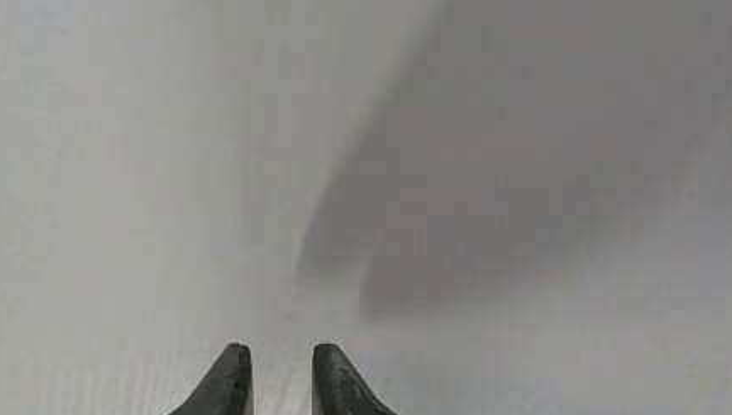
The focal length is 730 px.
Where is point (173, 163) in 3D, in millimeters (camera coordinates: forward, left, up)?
(156, 42, 9)

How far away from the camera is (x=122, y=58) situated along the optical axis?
0.151 meters

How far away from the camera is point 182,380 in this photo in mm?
174

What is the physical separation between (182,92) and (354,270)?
51mm

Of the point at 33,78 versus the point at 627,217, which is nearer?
the point at 627,217

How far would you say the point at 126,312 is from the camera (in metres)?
0.173

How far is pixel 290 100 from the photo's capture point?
0.144 m

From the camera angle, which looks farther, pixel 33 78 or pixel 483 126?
pixel 33 78

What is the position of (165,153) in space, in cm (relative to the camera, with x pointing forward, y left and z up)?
(15.5, 4.4, 1.2)

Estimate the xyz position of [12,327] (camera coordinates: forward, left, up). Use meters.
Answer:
(0.187, 0.096, -0.032)

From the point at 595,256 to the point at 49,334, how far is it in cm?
13.5

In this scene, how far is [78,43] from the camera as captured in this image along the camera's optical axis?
0.153 meters

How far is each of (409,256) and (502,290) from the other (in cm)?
1.9

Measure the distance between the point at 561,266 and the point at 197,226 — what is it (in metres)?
0.076

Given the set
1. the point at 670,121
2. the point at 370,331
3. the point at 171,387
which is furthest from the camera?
the point at 171,387

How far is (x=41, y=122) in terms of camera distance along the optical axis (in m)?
0.163

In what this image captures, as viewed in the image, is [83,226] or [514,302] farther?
[83,226]

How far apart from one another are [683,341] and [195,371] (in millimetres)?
105

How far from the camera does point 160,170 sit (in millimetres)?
157

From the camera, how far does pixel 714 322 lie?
13.4cm

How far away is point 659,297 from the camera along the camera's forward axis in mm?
135

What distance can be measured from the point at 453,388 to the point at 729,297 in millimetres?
54

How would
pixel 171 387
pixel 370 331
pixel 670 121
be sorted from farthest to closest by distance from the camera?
pixel 171 387, pixel 370 331, pixel 670 121
